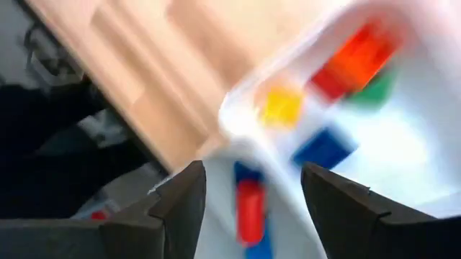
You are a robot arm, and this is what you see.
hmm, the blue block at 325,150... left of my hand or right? right
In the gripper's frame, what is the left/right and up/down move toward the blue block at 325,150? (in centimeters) 7.4 cm to the right, 3.7 cm down
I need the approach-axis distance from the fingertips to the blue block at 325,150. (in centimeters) approximately 10.2 cm
